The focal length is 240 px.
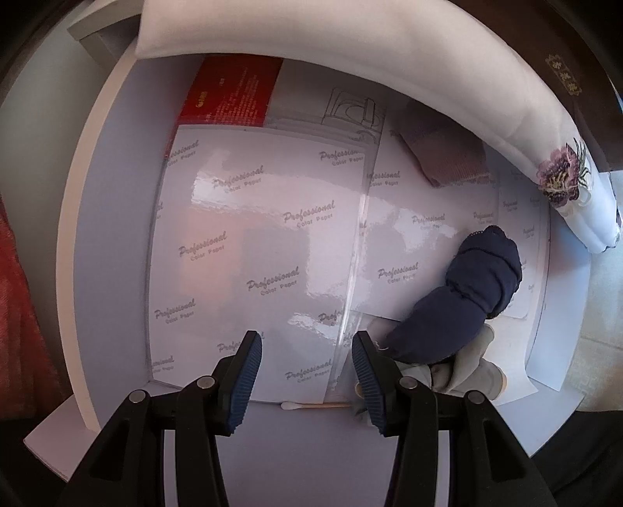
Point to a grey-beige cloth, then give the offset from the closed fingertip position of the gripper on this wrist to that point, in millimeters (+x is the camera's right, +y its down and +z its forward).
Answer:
(472,370), offset (185, 79, 75)

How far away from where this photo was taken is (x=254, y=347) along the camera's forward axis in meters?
0.10

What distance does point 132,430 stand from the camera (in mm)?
43

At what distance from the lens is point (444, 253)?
0.23 m

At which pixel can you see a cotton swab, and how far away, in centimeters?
(311, 405), 23.7 centimeters

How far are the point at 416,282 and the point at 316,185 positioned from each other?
0.14 meters

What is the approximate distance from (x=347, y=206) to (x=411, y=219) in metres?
0.07

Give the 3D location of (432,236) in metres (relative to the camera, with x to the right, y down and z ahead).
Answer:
(0.134, -0.035, 0.231)

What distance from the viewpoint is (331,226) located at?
0.718 feet

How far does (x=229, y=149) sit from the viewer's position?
7.82 inches

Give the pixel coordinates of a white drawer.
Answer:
(104, 218)

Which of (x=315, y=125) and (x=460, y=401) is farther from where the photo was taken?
(x=315, y=125)

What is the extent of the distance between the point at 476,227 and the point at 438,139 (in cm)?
11.9

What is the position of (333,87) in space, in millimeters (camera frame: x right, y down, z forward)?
(28, -196, 204)

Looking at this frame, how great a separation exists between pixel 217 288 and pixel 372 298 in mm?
150

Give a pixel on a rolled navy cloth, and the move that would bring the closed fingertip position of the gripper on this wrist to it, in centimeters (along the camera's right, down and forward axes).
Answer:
[466, 301], offset (16.1, -0.3, 7.2)

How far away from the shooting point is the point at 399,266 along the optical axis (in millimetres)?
230

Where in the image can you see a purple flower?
[560, 174]

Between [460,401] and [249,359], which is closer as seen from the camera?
[460,401]

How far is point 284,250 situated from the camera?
216 mm

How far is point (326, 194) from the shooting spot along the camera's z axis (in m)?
0.21

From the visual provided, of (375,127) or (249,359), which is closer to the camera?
(249,359)

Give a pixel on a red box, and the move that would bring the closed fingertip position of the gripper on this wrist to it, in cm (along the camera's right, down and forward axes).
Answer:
(233,94), offset (-7.6, -21.5, 6.1)
